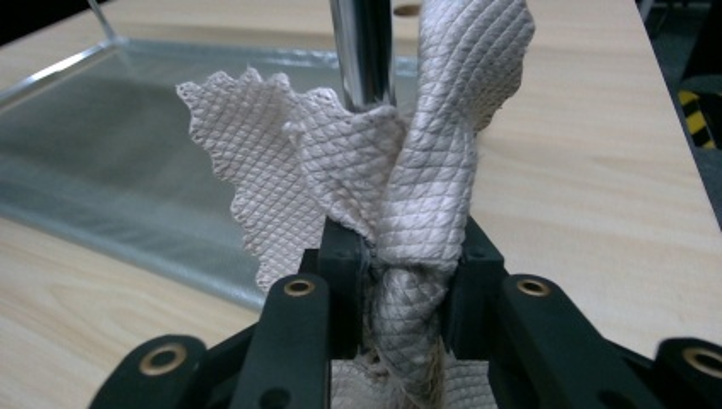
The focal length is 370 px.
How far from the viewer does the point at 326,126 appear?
85 mm

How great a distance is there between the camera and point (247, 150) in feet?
0.428

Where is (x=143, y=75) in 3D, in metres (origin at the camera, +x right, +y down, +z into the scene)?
(-0.237, -0.140, 0.402)

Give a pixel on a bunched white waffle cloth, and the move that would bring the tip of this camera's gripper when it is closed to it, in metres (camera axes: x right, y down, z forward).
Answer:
(426, 171), offset (0.005, -0.013, -0.035)

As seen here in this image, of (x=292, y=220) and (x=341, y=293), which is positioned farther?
(x=292, y=220)

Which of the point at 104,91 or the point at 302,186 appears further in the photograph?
the point at 104,91

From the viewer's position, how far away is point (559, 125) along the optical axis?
0.895 feet

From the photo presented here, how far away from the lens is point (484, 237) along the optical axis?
0.085 metres

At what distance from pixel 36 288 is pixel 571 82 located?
41.0cm

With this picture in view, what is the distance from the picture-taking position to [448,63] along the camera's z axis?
0.244 feet

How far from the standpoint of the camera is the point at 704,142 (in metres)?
1.183

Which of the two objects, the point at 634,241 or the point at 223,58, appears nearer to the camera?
the point at 634,241

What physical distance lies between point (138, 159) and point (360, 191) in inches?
10.69

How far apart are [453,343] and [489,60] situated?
0.201 feet

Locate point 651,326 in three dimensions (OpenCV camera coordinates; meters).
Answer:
(0.130, 0.055, 0.164)

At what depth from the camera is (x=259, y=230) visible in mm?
152

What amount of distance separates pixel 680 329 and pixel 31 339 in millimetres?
313

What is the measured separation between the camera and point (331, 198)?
3.49 inches
